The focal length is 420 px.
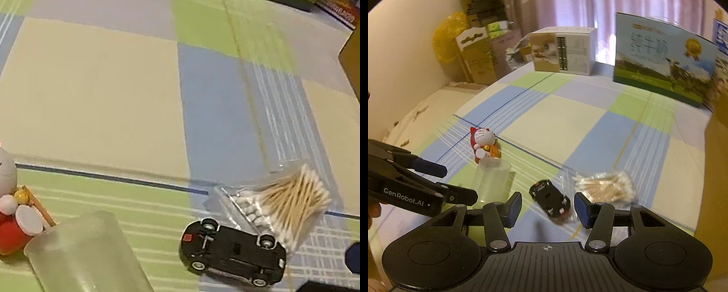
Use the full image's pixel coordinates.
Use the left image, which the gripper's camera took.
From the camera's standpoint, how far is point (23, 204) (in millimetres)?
199

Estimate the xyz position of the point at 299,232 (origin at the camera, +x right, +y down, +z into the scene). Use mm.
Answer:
(88, 59, 290)

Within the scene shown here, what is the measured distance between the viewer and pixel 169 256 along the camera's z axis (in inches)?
9.89

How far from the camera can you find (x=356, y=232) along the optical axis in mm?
332

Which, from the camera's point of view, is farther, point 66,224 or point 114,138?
point 114,138

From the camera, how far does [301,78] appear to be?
1.494 ft

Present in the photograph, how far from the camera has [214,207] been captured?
290 mm

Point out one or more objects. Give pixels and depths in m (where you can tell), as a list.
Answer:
- checked tablecloth (94, 99): 0.316 m
- clear plastic cup (97, 291)
- little black toy car (234, 251): 0.250 m

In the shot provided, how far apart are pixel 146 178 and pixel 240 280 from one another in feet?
0.306

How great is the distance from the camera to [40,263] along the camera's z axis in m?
0.196

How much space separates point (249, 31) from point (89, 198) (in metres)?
0.312

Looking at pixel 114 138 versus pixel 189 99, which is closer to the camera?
pixel 114 138

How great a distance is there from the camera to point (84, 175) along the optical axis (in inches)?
10.51

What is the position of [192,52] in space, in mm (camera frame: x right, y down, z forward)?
(15, -92, 405)

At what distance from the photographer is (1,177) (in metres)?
0.199

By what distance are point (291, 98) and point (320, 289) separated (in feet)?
0.863

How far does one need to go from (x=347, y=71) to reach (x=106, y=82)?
1.097 feet
